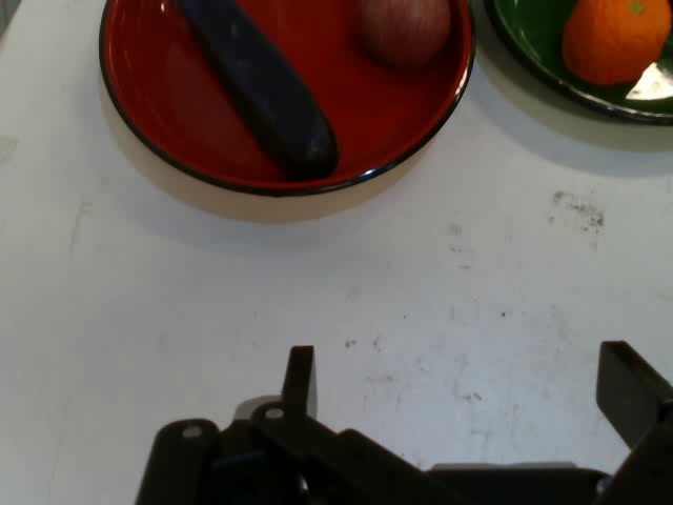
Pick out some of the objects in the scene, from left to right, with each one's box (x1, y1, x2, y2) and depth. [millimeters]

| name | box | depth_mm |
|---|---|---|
| red plate | [100, 0, 475, 196] | 443 |
| green plate | [485, 0, 673, 124] | 466 |
| orange fruit | [563, 0, 672, 85] | 416 |

